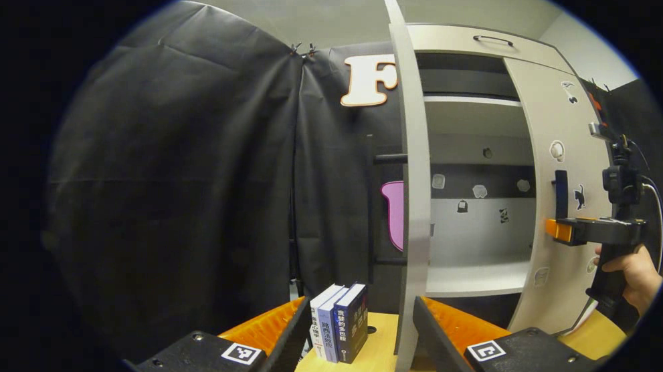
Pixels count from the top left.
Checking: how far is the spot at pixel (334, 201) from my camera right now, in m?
The depth of the spot at pixel (334, 201) is 0.733 metres.
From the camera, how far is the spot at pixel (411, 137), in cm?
From the viewpoint of this photo, the spot at pixel (411, 137) is 12.9 centimetres away.
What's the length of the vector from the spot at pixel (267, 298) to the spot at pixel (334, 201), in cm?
From the spot at pixel (267, 298) to the spot at pixel (334, 201) it is 45.2 centimetres.
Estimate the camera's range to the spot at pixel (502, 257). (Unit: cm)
Seen from the camera, the spot at pixel (502, 257) lies at a depth of 46.3 centimetres.
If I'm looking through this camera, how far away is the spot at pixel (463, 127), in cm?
The camera is separated from the spot at pixel (463, 127) by 50.5 centimetres.
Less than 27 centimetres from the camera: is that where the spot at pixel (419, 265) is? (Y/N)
Y.
